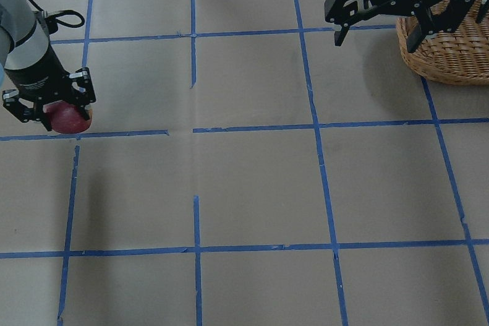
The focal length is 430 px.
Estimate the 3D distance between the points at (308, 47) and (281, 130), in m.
0.215
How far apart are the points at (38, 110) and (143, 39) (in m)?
0.378
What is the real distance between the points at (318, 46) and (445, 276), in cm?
51.0
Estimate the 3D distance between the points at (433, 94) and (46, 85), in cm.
76.2
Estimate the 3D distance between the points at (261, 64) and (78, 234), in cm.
51.7
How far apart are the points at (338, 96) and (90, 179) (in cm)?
53.6
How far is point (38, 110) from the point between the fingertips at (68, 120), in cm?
7.7
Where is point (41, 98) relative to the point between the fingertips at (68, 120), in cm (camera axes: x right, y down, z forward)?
-1.6, -3.1, -9.4
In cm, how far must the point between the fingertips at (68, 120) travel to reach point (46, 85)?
14.1
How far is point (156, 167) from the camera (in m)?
0.859
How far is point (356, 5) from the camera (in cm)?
50.7
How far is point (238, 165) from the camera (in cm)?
84.6
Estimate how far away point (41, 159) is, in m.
0.877
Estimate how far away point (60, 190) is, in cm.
84.9
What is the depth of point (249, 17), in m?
0.994
